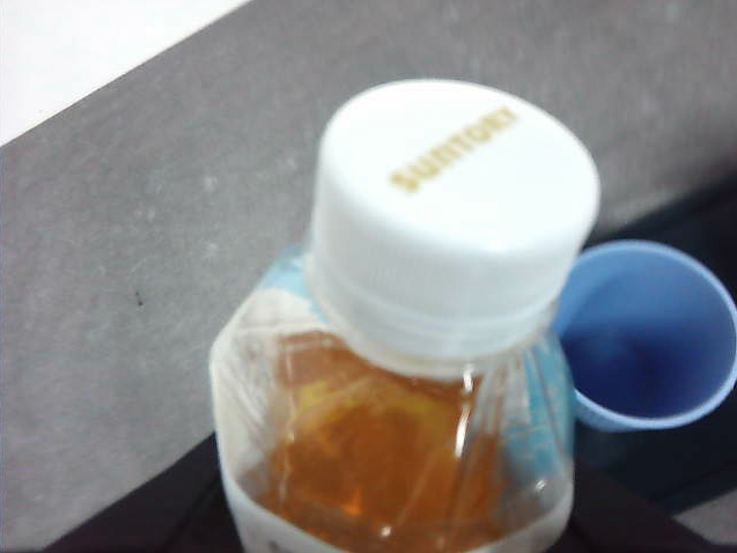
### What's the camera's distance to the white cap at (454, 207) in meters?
0.391

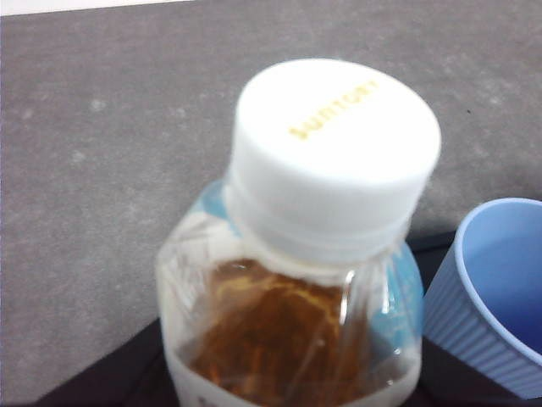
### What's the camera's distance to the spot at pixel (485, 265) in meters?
0.215

